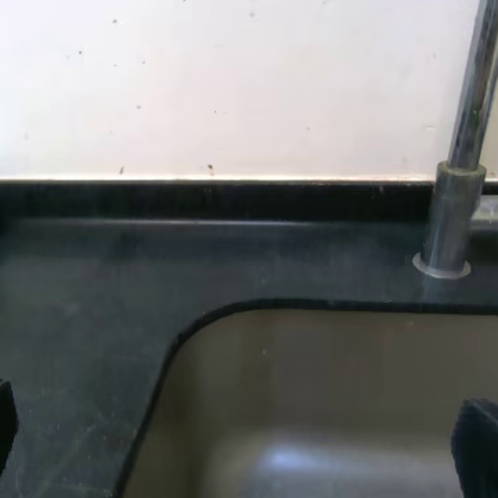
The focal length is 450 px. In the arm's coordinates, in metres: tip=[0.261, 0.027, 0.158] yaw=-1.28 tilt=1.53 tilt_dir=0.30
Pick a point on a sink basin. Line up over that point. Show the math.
Sink basin: pixel (311, 396)
Spot straight below the gripper: below the image
Error right in the image: about 0.045 m
Error up in the image: about 0.216 m
Image right, in the arm's axes = (cos(yaw), sin(yaw)) = (cos(-1.28), sin(-1.28)) = (0.287, -0.958)
Image up, in the arm's axes = (-sin(yaw), cos(yaw)) = (0.958, 0.287)
Move = error right * image right + error up * image up = 0.045 * (0.287, -0.958) + 0.216 * (0.958, 0.287) = (0.220, 0.019) m
Target = tip + move = (0.261, 0.027) + (0.220, 0.019) = (0.481, 0.046) m
Length of the move = sqrt(0.220^2 + 0.019^2) = 0.221 m
Lined up already (within 0.02 m)? 0.221 >= 0.02, so no
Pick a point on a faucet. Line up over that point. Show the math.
Faucet: pixel (468, 212)
Spot straight below the gripper: below the image
Error right in the image: about 0.179 m
Error up in the image: about 0.274 m
Image right, in the arm's axes = (cos(yaw), sin(yaw)) = (cos(-1.28), sin(-1.28)) = (0.287, -0.958)
Image up, in the arm's axes = (-sin(yaw), cos(yaw)) = (0.958, 0.287)
Move = error right * image right + error up * image up = 0.179 * (0.287, -0.958) + 0.274 * (0.958, 0.287) = (0.314, -0.093) m
Target = tip + move = (0.261, 0.027) + (0.314, -0.093) = (0.575, -0.066) m
Length of the move = sqrt(0.314^2 + (-0.093)^2) = 0.327 m
Lined up already (within 0.02 m)? 0.327 >= 0.02, so no
